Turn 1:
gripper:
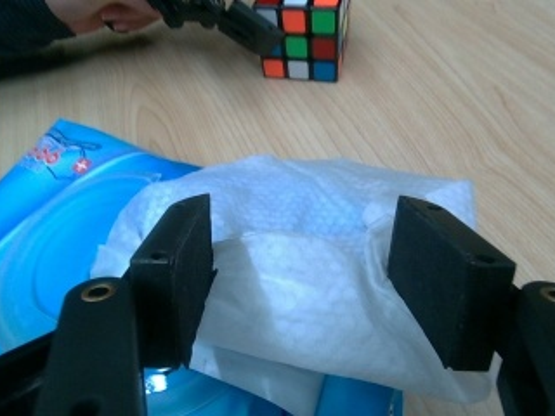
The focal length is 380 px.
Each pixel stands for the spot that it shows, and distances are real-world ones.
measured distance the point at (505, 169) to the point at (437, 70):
9cm
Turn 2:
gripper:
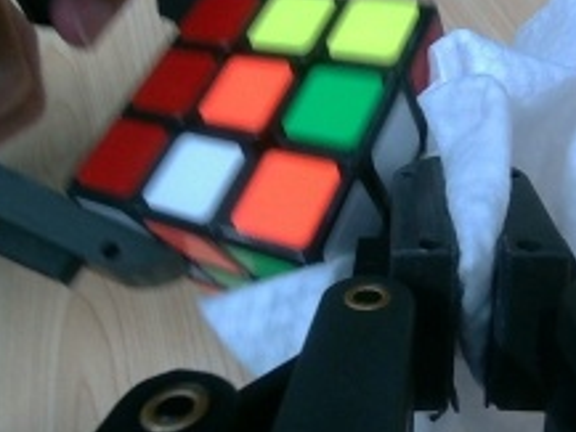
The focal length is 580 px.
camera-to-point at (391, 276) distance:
8cm
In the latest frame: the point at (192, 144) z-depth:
11cm
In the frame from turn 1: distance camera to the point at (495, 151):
23cm
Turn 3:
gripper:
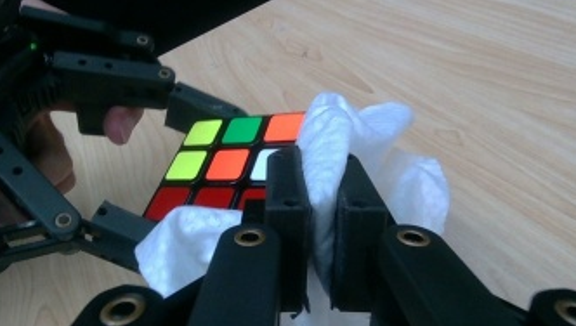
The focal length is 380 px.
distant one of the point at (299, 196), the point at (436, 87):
The point at (436, 87)
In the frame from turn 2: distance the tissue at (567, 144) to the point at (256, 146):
6cm
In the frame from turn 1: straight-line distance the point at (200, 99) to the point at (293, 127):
8cm
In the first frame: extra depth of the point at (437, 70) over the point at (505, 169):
5cm
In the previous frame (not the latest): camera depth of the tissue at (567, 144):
10cm
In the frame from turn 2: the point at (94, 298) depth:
25cm
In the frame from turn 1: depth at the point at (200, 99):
28cm
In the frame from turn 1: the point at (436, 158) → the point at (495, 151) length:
3cm
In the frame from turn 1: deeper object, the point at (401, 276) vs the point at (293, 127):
The point at (293, 127)
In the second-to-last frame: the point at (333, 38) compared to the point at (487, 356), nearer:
The point at (487, 356)
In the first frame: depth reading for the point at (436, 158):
23cm
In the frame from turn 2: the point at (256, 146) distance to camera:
10cm
